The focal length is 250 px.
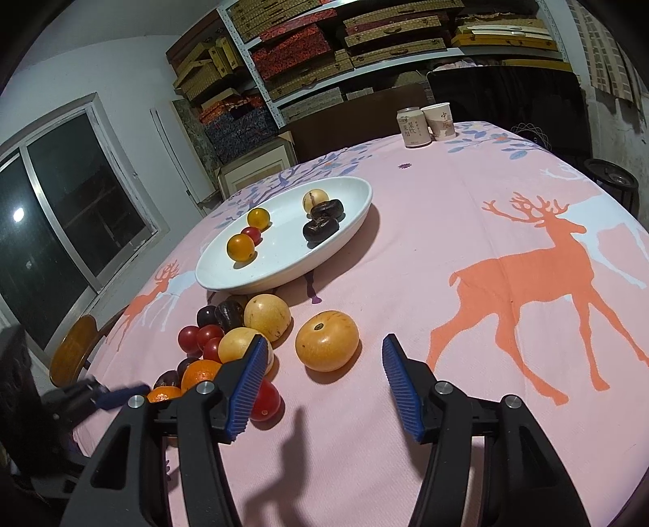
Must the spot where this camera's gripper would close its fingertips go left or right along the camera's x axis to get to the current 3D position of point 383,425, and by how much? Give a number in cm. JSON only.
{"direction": "right", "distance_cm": 3.0}

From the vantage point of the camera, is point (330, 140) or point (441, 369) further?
point (330, 140)

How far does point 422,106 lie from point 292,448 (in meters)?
1.458

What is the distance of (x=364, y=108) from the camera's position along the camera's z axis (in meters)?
1.139

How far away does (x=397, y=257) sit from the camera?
0.227 meters

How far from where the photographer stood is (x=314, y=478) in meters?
0.105

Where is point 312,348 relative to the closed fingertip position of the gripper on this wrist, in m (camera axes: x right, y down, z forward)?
(-0.009, 0.008, 0.023)

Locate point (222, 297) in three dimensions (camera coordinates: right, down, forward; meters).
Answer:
(-0.134, 0.027, 0.301)

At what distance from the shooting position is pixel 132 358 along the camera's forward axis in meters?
0.269

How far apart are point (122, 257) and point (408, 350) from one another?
1582 mm

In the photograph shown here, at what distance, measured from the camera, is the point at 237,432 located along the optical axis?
6.6 centimetres

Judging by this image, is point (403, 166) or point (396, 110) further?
point (396, 110)

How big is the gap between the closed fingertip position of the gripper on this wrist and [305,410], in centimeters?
5.5

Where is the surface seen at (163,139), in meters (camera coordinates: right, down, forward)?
(-1.091, -0.923, 1.224)

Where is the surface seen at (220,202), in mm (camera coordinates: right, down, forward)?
(-800, -562, 1705)

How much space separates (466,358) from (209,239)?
516mm

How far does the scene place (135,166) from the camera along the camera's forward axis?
108.7cm

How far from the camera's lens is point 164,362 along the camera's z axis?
0.240m

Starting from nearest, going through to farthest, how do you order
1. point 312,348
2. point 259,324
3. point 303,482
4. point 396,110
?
point 303,482
point 312,348
point 259,324
point 396,110

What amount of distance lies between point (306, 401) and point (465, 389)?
0.100 m

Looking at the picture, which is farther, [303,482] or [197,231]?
[197,231]

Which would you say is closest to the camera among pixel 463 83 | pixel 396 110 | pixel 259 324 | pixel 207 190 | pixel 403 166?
pixel 259 324

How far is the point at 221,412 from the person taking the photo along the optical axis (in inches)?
2.57

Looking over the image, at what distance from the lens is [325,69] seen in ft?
3.373

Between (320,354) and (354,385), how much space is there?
1.18 inches

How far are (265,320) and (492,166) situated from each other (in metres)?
0.366

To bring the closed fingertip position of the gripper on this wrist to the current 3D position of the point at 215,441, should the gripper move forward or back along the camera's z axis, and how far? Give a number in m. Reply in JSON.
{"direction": "back", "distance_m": 0.075}
